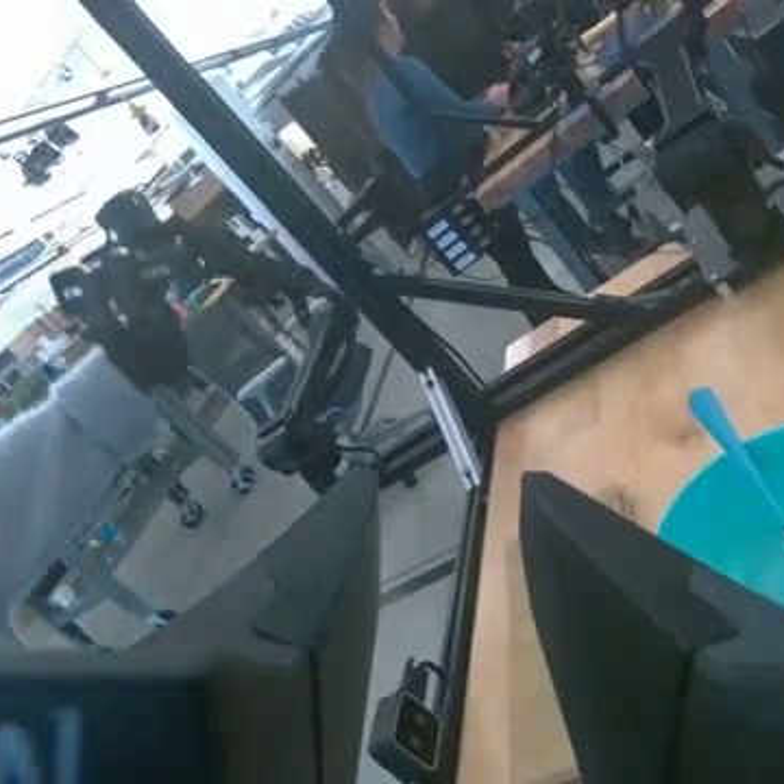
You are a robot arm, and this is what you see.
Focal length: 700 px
Question: Compute the lateral displacement of the spoon located at (780, 523) from the center of the fingertips. No need to be exact.
Answer: right 228mm

